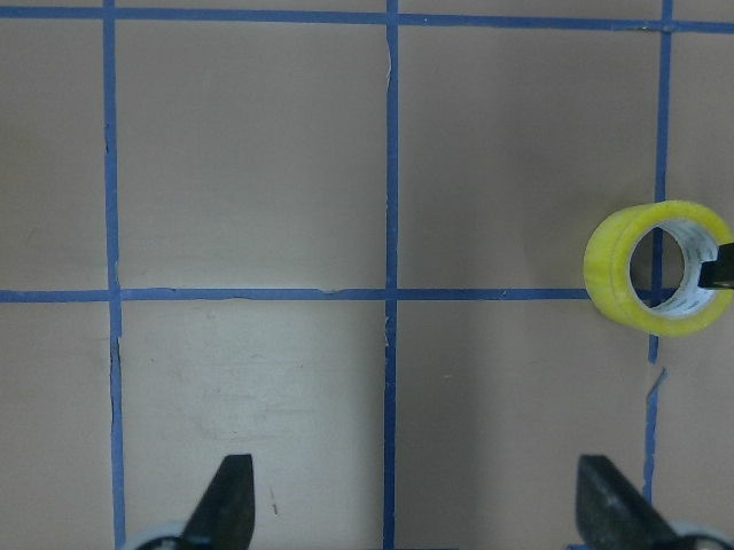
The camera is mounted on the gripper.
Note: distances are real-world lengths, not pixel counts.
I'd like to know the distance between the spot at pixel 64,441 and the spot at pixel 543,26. 55.6 centimetres
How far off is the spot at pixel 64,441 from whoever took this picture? 46.6 centimetres
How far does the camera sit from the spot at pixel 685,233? 46.0 centimetres
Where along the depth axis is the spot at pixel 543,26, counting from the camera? 46.6 centimetres
